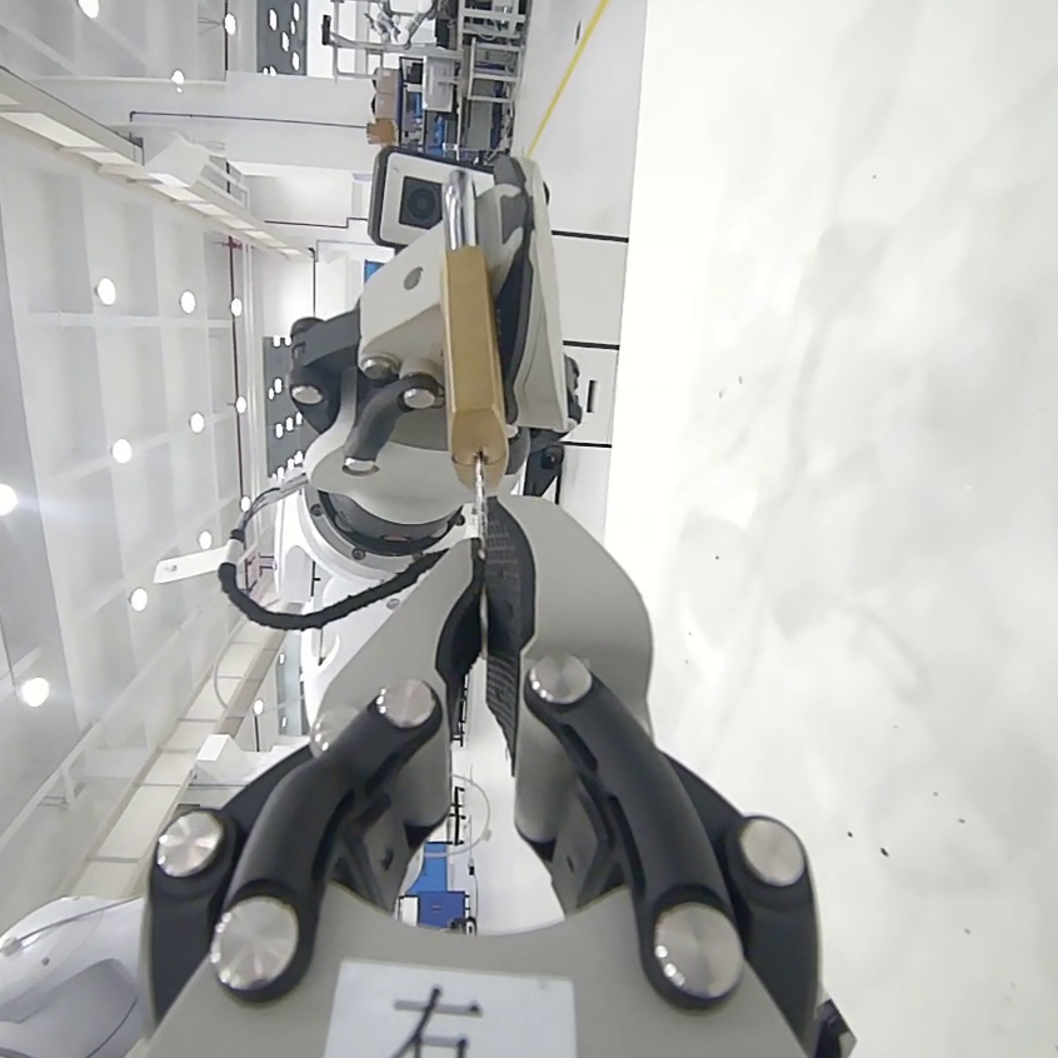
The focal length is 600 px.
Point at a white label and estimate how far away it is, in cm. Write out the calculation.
Position in the image: (419, 1041)
Edge pixels: (328, 1035), (577, 1057)
Apparent size = sqrt((577 - 328)**2 + (1057 - 1035)**2) = 250 px
Actual size ~ 2.6 cm
Depth = focal length * actual size / apparent size = 600 * 2.6 / 250 = 6.2 cm
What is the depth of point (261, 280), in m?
6.805
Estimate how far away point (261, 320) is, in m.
6.834
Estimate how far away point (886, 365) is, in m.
0.240
